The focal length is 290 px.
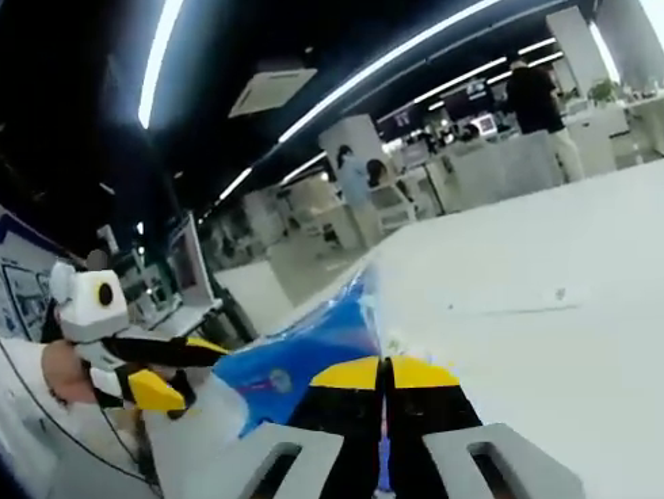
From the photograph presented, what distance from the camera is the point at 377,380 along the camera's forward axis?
0.094 meters

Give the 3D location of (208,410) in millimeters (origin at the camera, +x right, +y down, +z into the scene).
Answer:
(-283, 350, 515)

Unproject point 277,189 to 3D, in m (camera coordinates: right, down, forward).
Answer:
(-1.080, -1.146, 5.426)

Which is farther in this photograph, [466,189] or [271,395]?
[466,189]

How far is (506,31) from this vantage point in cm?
331.6

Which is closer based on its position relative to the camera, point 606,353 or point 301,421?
point 301,421

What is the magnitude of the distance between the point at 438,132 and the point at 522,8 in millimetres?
3152

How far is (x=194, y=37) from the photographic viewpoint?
182.5cm

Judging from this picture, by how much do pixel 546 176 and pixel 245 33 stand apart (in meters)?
2.804

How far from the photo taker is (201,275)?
0.734 metres

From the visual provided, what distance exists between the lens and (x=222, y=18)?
176.9 centimetres

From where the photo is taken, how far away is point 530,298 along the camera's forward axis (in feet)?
1.203

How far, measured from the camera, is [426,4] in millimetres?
2453

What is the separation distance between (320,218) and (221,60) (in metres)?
3.270

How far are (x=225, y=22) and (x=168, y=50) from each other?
574 millimetres

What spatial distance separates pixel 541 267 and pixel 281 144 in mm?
5423

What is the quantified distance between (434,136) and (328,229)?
8.311 ft

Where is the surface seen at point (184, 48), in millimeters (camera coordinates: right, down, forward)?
(-1443, -1755, 1890)

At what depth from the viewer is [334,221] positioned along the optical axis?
4769mm

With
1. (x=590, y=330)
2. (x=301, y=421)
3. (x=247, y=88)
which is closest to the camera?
(x=301, y=421)

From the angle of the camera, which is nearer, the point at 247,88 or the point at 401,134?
the point at 247,88

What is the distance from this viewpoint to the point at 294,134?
5.248m

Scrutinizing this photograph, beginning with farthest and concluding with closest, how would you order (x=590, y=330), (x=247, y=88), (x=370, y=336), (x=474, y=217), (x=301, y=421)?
(x=247, y=88)
(x=474, y=217)
(x=590, y=330)
(x=370, y=336)
(x=301, y=421)
